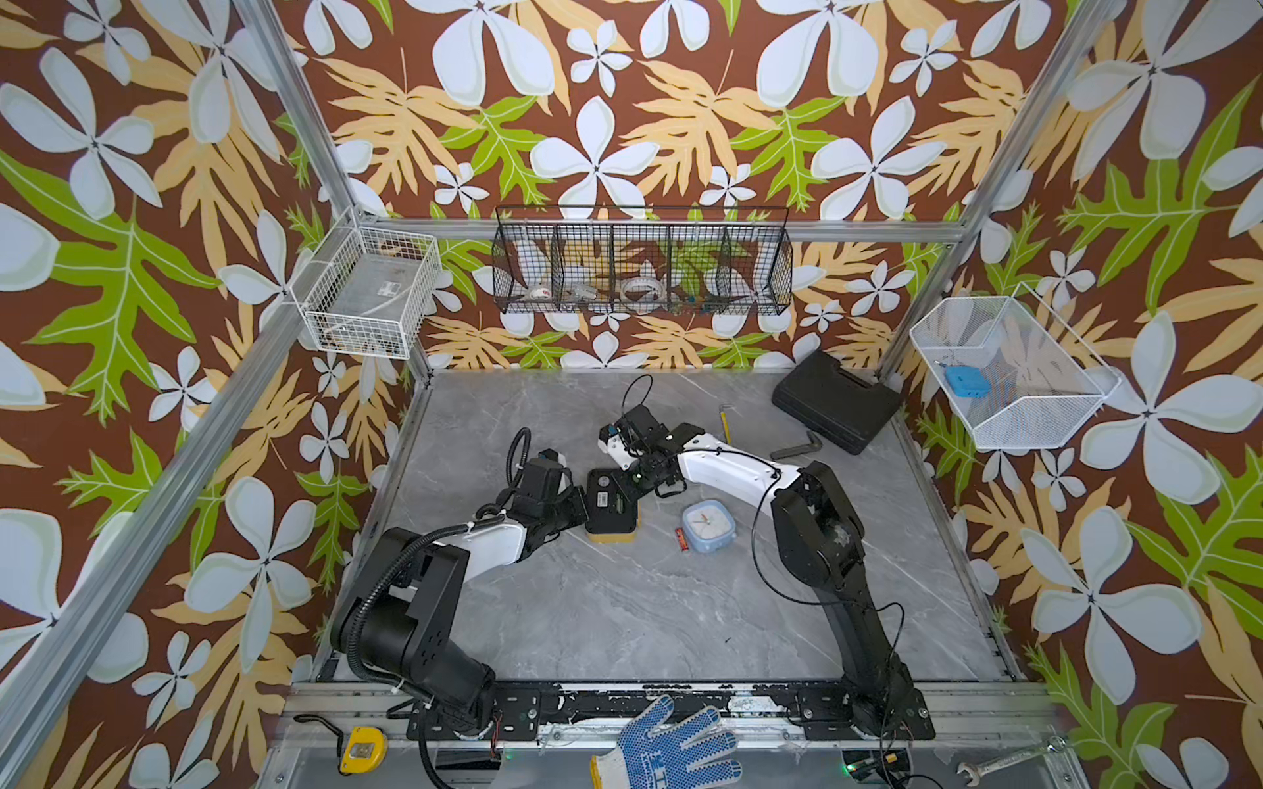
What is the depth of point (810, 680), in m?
0.795
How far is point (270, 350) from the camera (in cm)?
68.6
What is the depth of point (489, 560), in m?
0.594
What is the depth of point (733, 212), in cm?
94.0
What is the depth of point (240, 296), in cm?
66.8
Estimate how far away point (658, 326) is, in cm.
116.3
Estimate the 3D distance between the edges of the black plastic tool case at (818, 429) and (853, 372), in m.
0.194
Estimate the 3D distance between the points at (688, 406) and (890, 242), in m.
0.545
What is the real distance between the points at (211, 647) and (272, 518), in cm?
18.4
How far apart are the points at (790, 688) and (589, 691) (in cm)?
32.7
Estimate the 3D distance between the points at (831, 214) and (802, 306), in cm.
22.6
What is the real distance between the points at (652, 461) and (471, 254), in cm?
61.6
